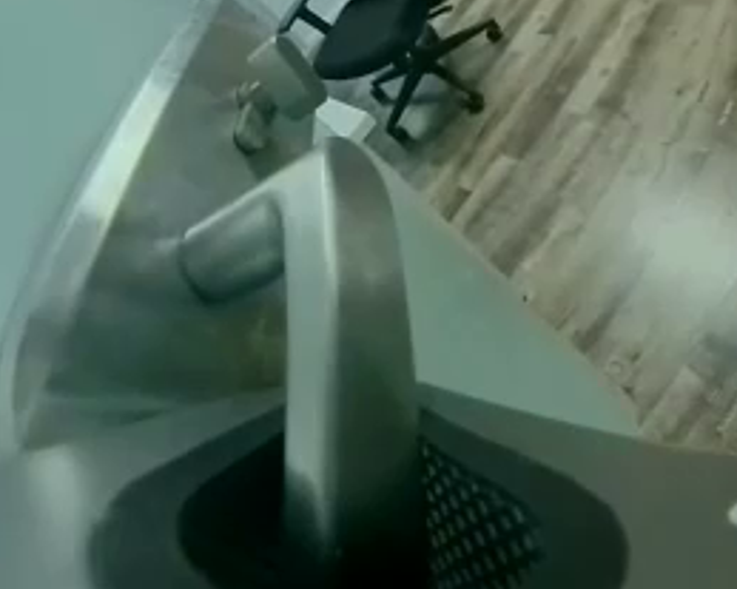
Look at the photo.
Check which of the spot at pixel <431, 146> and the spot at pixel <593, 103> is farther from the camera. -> spot at pixel <431, 146>
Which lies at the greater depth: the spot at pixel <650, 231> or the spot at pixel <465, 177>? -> spot at pixel <465, 177>
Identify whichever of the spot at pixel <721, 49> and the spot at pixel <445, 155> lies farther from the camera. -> spot at pixel <445, 155>
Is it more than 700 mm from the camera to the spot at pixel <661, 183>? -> Yes
